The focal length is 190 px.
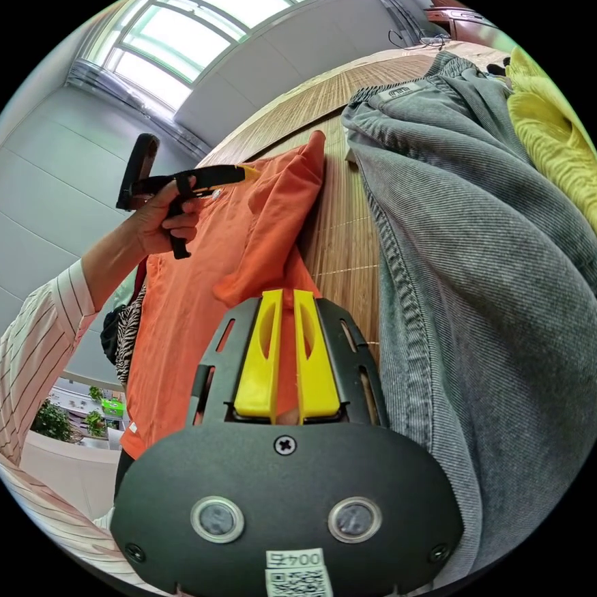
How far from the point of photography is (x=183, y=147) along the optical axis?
4.965ft

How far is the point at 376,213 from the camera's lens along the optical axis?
0.426ft

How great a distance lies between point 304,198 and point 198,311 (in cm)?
22.5

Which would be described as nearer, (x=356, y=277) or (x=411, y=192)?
(x=411, y=192)

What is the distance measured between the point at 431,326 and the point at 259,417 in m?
0.078

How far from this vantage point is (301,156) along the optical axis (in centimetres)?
20.2

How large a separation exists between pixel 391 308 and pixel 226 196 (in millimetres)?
425

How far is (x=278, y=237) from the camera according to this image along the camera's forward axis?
0.184 m

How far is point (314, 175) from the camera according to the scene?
20.7 cm

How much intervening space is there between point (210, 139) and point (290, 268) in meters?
2.354

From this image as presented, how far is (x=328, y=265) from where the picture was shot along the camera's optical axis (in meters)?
0.176

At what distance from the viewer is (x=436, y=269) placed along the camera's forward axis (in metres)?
0.066

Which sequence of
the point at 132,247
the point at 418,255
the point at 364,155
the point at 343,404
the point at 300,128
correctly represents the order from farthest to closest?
the point at 300,128 > the point at 132,247 > the point at 364,155 > the point at 418,255 > the point at 343,404

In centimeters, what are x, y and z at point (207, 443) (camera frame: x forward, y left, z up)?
(4.2, 2.6, -4.2)

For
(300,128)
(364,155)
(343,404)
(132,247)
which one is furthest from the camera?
(300,128)

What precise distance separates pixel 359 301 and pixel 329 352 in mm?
78

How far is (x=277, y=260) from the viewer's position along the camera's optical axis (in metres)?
0.182

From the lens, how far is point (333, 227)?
186mm

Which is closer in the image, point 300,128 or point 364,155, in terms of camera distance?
point 364,155

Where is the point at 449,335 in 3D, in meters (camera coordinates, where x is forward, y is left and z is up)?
(0.062, -0.061, -0.014)

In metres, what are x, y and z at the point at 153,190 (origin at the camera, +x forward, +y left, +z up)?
(0.158, 0.163, 0.124)

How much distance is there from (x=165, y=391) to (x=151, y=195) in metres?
0.302
